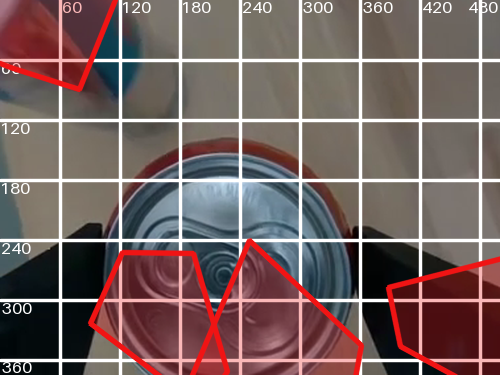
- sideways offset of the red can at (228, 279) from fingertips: 4 mm left
